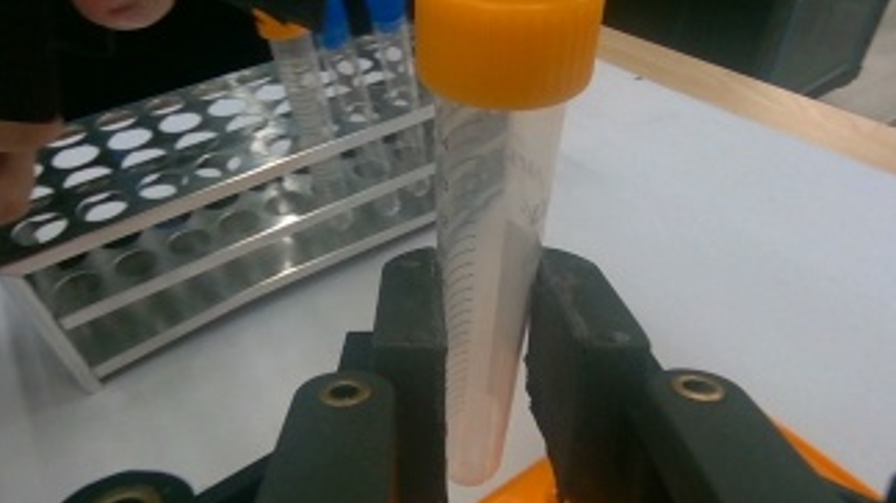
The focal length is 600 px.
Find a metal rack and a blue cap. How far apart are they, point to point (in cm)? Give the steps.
Metal rack: pixel (150, 255), depth ≈ 25.9 cm
Blue cap: pixel (388, 23), depth ≈ 25.0 cm
Offset across the image ≈ 14.2 cm
Depth offset = 25.9 − 25.0 = 0.9 cm
Straight-line distance = √(offset across the image² + depth offset²) = √(14.2² + 0.9²) = 14.2 cm
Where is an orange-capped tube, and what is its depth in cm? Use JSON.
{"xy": [510, 26], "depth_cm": 5.8}
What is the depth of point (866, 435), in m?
0.223
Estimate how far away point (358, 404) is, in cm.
7.0
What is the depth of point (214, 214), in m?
0.275
